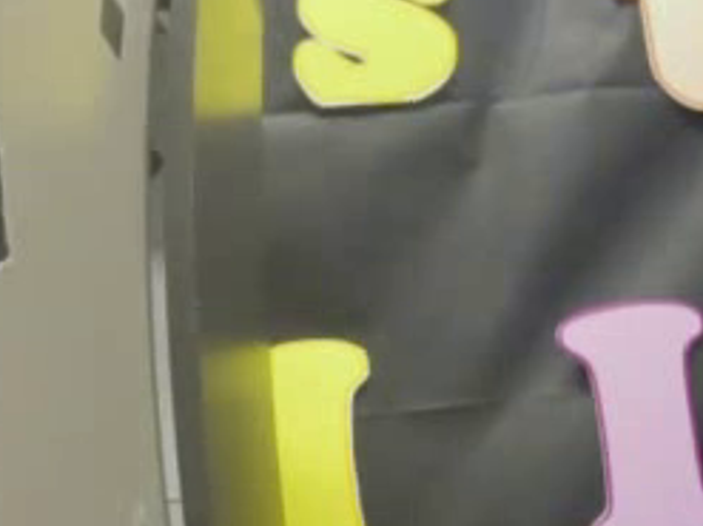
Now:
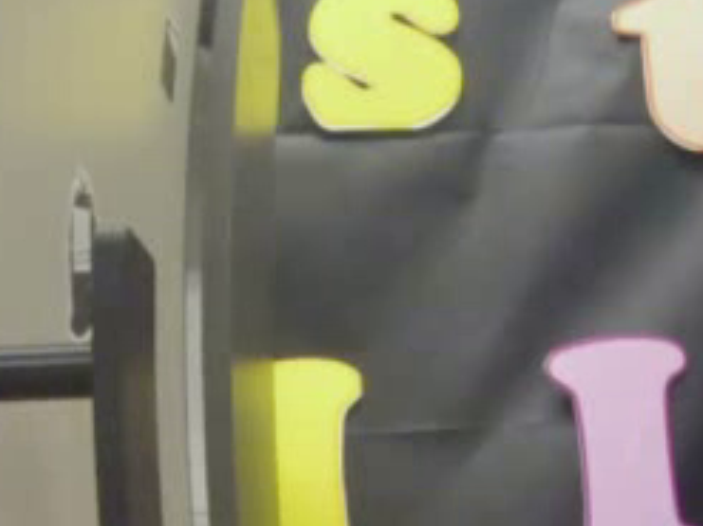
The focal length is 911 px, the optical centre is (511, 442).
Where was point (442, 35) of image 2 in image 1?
[434, 6]
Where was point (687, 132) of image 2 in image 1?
[692, 92]
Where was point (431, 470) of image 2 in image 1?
[444, 449]
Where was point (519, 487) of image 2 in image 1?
[537, 463]
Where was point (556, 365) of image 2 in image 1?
[569, 334]
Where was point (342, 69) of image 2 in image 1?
[333, 45]
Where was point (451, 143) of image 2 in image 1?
[449, 114]
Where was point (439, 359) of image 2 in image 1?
[448, 334]
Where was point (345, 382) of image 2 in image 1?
[351, 363]
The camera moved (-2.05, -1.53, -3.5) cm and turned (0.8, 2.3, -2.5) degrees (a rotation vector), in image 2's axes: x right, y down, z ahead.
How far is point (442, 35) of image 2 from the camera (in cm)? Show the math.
Same point in image 1: (434, 6)
Lens distortion: too large to triangulate
Depth by eye ≈ 98.5 cm
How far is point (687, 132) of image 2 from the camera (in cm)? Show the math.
Same point in image 1: (692, 92)
Lens distortion: too large to triangulate
Depth by eye ≈ 98.6 cm
